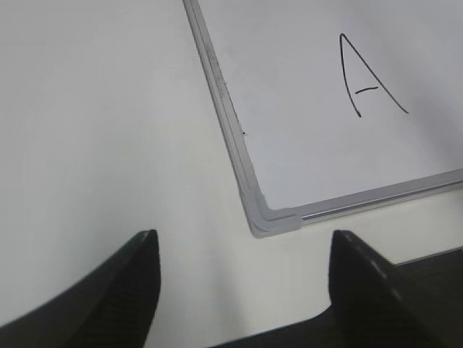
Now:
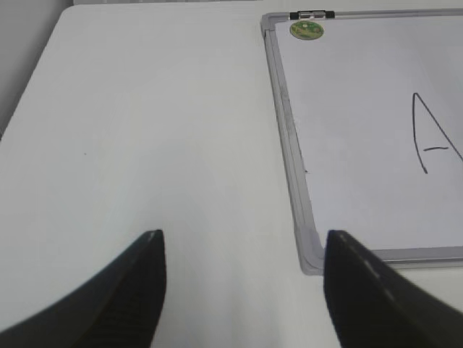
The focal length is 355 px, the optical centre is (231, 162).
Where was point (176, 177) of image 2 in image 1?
[107, 162]
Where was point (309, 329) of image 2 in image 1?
[266, 291]
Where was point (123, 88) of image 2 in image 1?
[28, 68]
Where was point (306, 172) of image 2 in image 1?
[244, 134]
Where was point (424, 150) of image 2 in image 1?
[355, 93]
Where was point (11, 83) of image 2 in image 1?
out of view
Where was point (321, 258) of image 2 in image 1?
[269, 221]
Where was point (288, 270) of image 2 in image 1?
[238, 237]
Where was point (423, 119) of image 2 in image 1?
[352, 60]
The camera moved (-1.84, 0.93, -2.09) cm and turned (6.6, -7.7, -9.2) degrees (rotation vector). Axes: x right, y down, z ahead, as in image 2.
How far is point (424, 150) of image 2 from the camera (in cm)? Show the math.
Same point in image 1: (355, 93)
Lens distortion: small
Corrected for the turn = (355, 93) rotated by (-6.6, 7.7, 9.2) degrees = (416, 157)
Disparity in x = 416 - 424 = -8 px, too small to triangulate
Depth: about 43.2 cm
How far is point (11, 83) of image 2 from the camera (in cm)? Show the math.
Same point in image 1: out of view, so can't triangulate
Depth: about 53.2 cm
